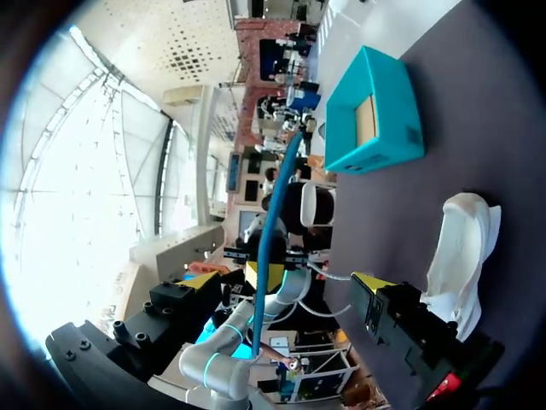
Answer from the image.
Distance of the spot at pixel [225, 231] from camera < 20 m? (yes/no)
Yes

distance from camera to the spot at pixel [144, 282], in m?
Roughly 3.729 m

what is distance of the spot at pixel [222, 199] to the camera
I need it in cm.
Roughly 754.2 cm

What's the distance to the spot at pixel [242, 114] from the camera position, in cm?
Roughly 596.4 cm

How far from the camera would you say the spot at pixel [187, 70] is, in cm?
Roughly 434.3 cm

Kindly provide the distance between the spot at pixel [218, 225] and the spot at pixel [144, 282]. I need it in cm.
Roughly 420.6 cm

